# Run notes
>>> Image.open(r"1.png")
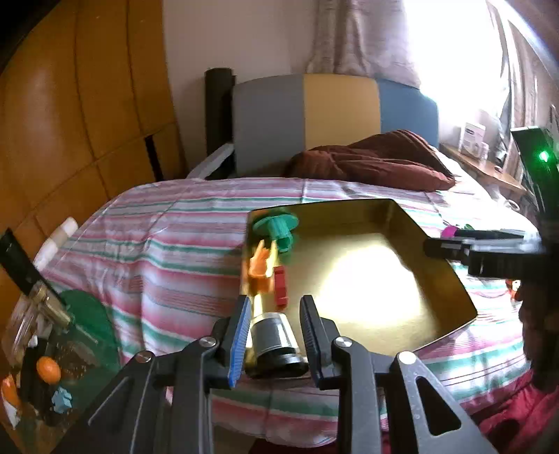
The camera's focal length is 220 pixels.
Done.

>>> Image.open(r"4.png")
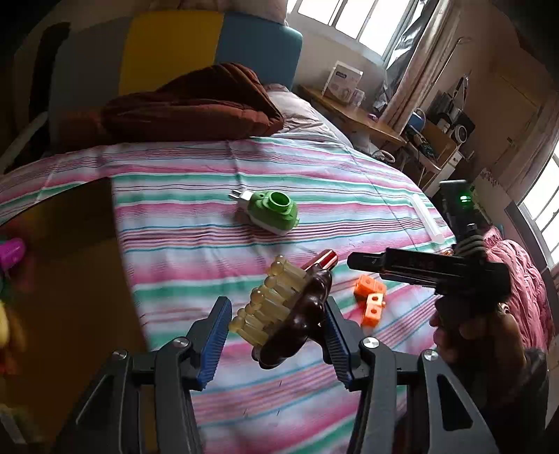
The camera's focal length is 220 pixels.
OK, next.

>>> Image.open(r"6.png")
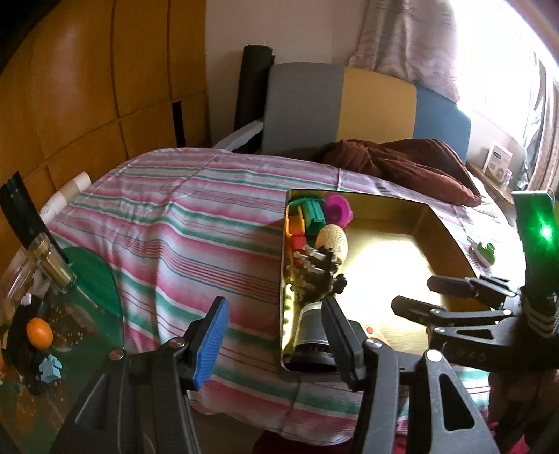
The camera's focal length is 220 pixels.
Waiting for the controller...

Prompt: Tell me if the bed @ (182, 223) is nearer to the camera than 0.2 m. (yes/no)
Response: no

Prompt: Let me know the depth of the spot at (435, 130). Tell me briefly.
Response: About 0.728 m.

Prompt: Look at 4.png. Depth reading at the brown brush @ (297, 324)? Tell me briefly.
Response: Around 0.095 m.

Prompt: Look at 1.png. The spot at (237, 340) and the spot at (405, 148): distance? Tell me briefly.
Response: Around 0.755 m.

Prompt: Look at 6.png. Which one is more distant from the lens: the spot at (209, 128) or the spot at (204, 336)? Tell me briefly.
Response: That would be the spot at (209, 128).

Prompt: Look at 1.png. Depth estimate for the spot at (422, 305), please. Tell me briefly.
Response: It's roughly 0.240 m from the lens.

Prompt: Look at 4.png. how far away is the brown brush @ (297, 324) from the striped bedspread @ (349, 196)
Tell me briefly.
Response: The distance is about 0.350 m.

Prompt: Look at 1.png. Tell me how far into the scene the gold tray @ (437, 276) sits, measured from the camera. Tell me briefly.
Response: Estimated at 0.248 m.

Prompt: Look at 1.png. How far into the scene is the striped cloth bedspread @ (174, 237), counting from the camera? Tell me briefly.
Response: I'd say 0.412 m.

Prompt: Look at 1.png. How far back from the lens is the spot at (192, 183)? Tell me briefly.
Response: The spot at (192, 183) sits about 0.626 m away.

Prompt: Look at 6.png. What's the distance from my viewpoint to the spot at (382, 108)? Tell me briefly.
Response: Maybe 0.765 m.

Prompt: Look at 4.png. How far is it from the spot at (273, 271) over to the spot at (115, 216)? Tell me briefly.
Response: Best guess: 0.219 m.

